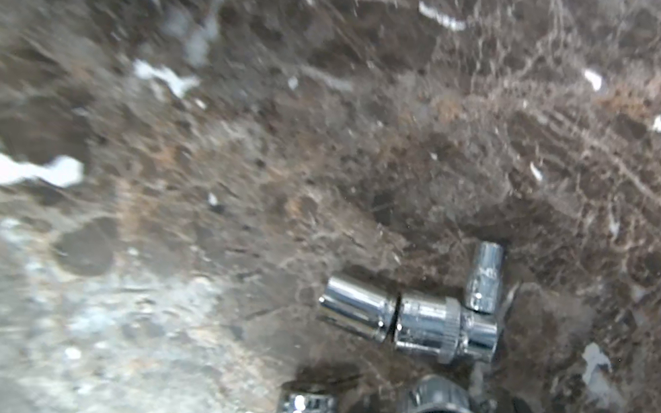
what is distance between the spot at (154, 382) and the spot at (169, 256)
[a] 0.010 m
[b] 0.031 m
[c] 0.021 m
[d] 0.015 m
b
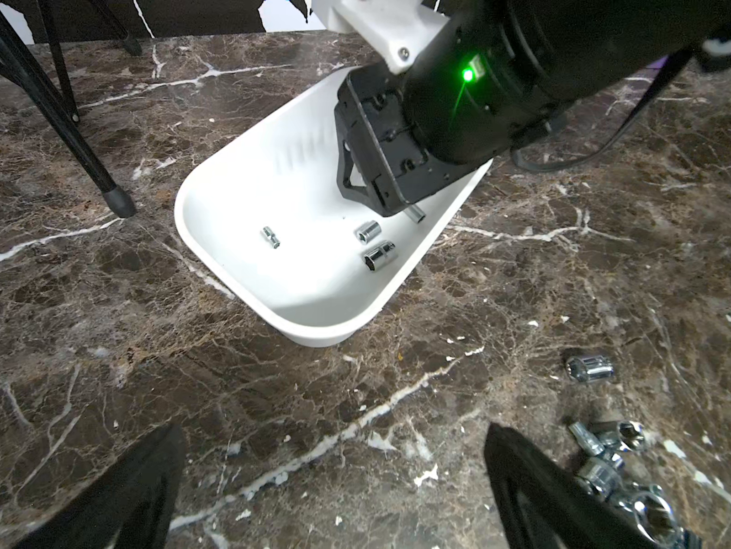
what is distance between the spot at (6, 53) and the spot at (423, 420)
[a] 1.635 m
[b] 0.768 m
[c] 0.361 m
c
